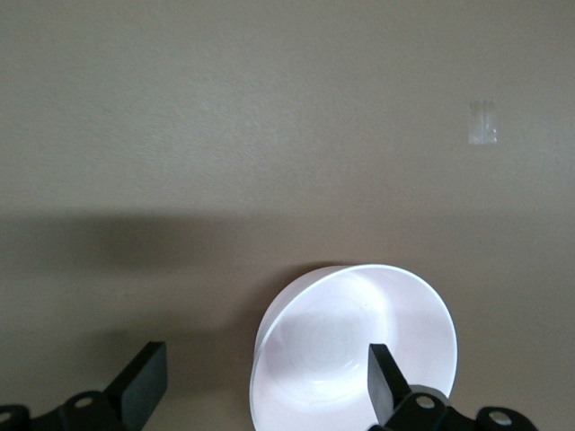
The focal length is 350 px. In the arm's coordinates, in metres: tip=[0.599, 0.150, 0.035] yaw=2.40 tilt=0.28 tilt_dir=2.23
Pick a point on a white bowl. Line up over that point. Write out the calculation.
White bowl: at (320, 325)
Where the gripper would land: (261, 335)
Gap right in the image ≈ 0.043 m
Gap up in the image ≈ -0.012 m (as if seen from straight overhead; perspective puts the point's pixel above the landing spot)
Image right, in the arm's axes = (cos(yaw), sin(yaw)) = (cos(2.40), sin(2.40)) = (-0.737, 0.675)
Image up, in the arm's axes = (-sin(yaw), cos(yaw)) = (-0.675, -0.737)
Move = gap right * image right + gap up * image up = 0.043 * (-0.737, 0.675) + (-0.012) * (-0.675, -0.737) = (-0.024, 0.038) m
New position = tip + move = (0.599, 0.150) + (-0.024, 0.038) = (0.575, 0.188) m
Length of the move = sqrt((-0.024)^2 + 0.038^2) = 0.045 m
Lined up to begin with (within 0.02 m)? 0.045 >= 0.02, so no
